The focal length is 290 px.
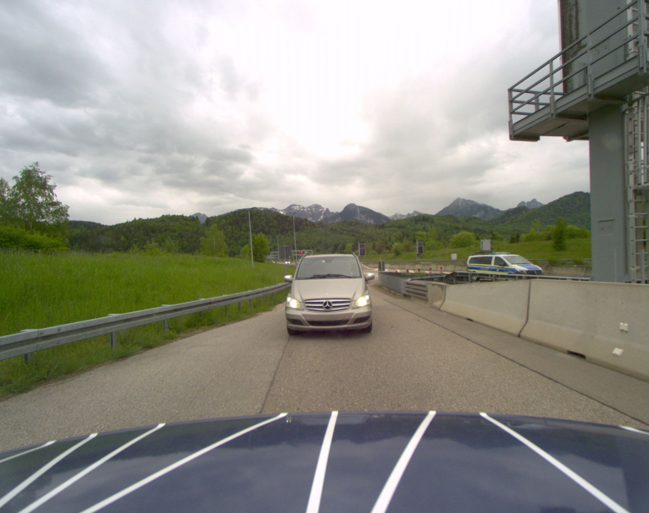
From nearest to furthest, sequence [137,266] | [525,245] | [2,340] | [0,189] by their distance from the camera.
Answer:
[2,340] → [137,266] → [0,189] → [525,245]

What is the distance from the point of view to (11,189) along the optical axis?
30374 millimetres

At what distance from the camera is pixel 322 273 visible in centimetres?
854

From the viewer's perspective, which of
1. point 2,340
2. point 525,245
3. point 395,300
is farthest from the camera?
point 525,245

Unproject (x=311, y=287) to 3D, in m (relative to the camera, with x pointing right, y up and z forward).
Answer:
(-0.26, -0.70, 6.35)

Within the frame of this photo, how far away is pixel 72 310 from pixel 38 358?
13.4 ft

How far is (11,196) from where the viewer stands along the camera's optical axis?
30646mm

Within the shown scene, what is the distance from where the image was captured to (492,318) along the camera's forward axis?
21.3ft

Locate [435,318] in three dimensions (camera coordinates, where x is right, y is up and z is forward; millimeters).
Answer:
(3298, -1828, 8321)

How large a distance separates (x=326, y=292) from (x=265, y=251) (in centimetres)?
5158

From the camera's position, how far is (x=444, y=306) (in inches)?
349

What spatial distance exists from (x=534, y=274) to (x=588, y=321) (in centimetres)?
1475

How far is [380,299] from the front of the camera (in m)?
13.3

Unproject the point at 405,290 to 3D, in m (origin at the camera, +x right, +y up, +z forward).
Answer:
(3.76, -1.59, 13.10)

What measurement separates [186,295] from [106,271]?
4003 mm

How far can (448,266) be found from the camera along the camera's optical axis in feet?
113

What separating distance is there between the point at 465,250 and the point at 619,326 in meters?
71.4

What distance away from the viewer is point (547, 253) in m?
45.0

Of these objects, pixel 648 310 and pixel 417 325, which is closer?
pixel 648 310

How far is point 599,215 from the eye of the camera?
6412 mm

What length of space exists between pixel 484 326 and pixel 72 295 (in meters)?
10.8

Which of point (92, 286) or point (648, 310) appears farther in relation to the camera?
point (92, 286)
